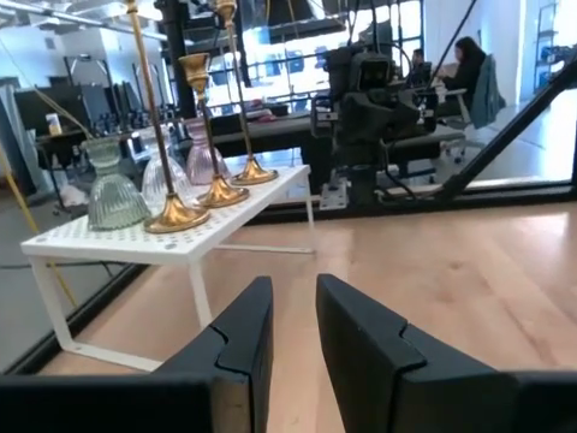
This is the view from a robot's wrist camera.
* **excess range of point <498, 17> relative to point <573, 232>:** 382 cm
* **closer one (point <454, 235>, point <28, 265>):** point <454, 235>
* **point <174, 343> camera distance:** 42 cm
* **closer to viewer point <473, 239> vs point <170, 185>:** point <170, 185>
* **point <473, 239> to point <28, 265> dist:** 349 cm
